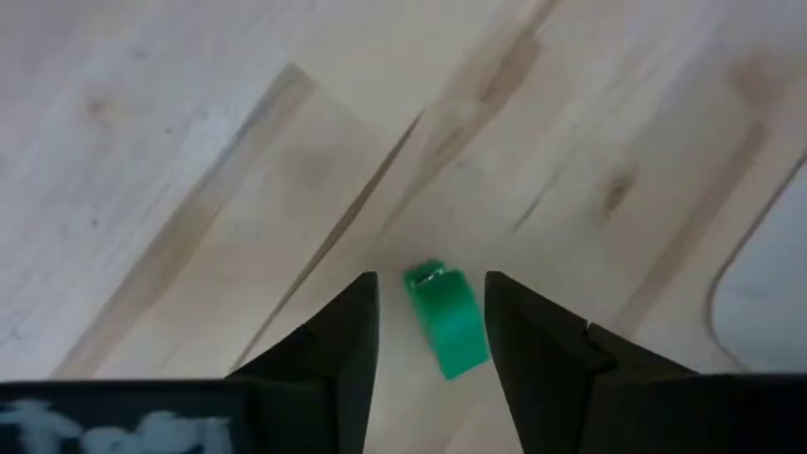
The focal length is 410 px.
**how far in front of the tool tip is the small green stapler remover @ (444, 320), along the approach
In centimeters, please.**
Something like 1.6 centimeters.

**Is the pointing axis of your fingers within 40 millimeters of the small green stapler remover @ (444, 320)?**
Yes

